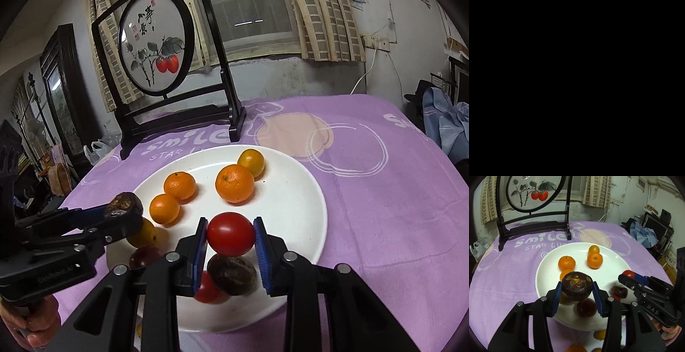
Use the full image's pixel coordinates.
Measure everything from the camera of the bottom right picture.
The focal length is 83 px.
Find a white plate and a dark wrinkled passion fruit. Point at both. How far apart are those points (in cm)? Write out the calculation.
White plate: at (615, 262), depth ≈ 25.0 cm
Dark wrinkled passion fruit: at (577, 289), depth ≈ 10.0 cm
Offset across the image ≈ 12.7 cm
Depth offset = 25.0 - 10.0 = 15.0 cm
Straight-line distance = √(offset across the image² + depth offset²) = √(12.7² + 15.0²) = 19.7 cm
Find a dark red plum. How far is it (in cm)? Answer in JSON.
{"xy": [586, 308], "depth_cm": 12.3}
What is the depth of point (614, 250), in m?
0.316
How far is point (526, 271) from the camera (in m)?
0.206
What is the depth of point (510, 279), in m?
0.175
